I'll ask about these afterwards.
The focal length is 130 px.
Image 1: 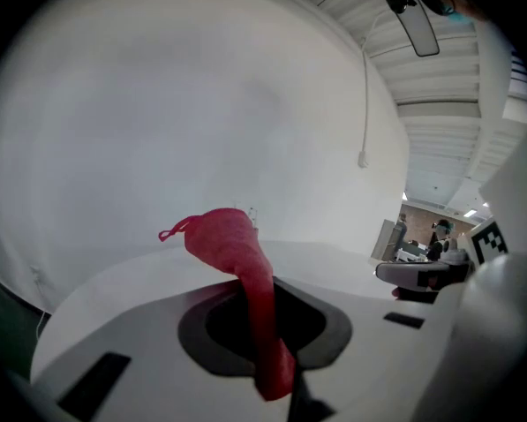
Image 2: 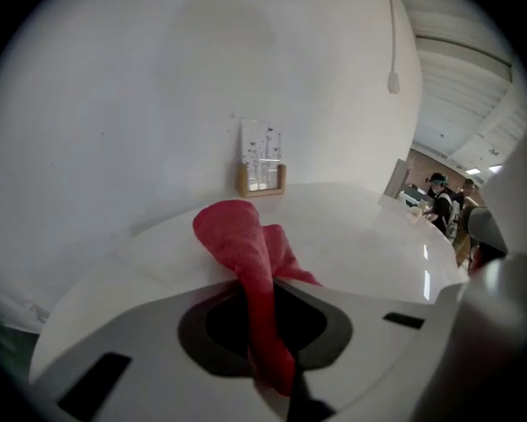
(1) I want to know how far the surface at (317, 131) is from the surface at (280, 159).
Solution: Roughly 0.134 m.
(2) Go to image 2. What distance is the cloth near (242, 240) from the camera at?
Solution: Roughly 0.099 m.
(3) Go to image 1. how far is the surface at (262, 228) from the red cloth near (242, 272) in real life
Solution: Roughly 0.436 m.
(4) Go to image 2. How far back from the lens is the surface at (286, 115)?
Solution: Roughly 0.243 m.
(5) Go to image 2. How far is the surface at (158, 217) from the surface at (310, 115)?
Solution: Roughly 0.395 m.
